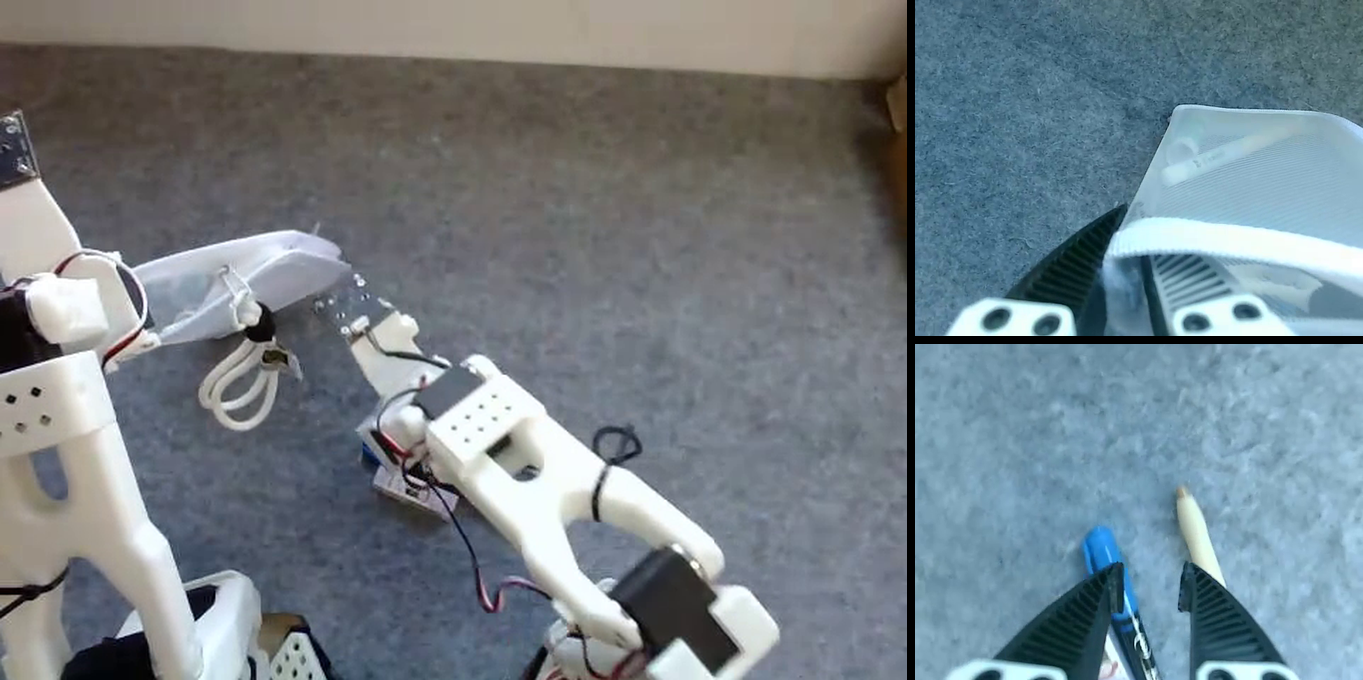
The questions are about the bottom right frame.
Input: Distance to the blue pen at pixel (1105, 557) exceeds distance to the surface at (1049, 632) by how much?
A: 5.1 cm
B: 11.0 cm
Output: A: 5.1 cm
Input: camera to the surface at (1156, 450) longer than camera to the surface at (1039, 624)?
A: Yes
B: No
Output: A: Yes
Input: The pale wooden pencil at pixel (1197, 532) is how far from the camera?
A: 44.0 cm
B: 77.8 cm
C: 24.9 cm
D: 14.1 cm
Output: D: 14.1 cm
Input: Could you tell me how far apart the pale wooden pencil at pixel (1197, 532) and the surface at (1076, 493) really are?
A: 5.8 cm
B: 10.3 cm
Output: A: 5.8 cm
